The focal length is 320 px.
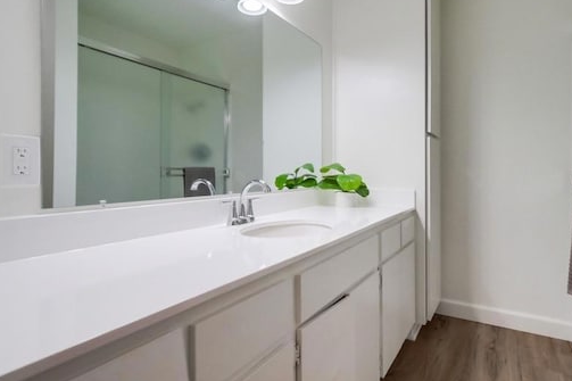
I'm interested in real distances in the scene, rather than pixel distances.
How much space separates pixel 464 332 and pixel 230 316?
6.45 feet

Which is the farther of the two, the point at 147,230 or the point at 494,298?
the point at 494,298

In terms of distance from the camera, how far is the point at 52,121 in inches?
33.4

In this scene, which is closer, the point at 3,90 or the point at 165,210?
the point at 3,90

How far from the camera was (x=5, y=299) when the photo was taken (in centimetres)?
55

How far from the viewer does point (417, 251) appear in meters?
1.96

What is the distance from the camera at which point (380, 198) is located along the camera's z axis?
203 centimetres

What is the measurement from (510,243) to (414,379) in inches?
44.5

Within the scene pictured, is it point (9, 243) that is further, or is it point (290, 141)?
point (290, 141)

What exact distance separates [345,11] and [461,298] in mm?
2143

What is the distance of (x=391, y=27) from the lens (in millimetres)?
1966

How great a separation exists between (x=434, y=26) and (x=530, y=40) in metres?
0.61

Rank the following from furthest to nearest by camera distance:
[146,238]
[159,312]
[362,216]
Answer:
[362,216] → [146,238] → [159,312]

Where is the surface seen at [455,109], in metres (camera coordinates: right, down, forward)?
(1.20, -0.57, 2.21)

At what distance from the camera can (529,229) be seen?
2.03 m

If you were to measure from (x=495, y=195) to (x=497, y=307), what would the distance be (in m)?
0.74

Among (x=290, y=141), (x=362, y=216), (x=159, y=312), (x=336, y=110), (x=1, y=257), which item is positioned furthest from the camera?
(x=336, y=110)

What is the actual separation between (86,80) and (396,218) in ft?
4.56

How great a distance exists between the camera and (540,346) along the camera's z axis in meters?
1.87

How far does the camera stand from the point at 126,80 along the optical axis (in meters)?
1.03

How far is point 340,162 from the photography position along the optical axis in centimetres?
219

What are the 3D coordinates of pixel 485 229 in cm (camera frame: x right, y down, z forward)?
(135, 26, 216)

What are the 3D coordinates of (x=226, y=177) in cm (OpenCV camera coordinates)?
(-26, -6, 142)
